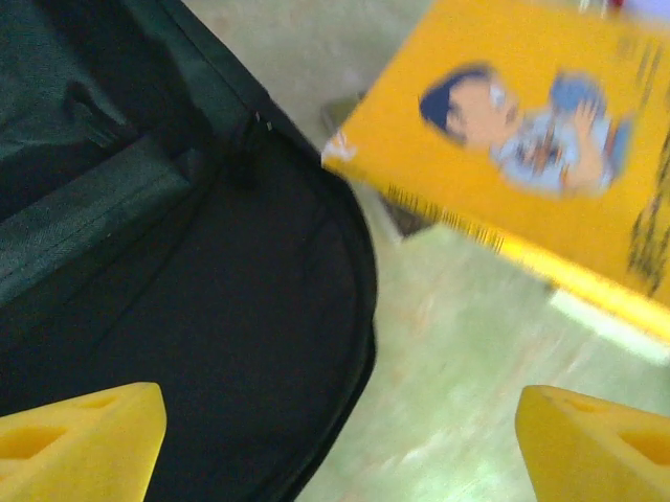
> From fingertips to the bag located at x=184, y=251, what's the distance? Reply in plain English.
Around 210 millimetres to the bag located at x=184, y=251.
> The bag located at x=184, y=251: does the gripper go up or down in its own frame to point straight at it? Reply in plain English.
It's down in the gripper's frame.
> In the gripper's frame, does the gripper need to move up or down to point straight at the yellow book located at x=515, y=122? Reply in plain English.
Move up.
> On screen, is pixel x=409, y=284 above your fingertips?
Yes.
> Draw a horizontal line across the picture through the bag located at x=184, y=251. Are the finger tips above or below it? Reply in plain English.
In the picture, the finger tips are below the bag located at x=184, y=251.
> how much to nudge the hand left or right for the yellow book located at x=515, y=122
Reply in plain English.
Just about 86 millimetres to the right.
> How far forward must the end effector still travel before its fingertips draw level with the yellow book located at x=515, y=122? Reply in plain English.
Still 141 millimetres.
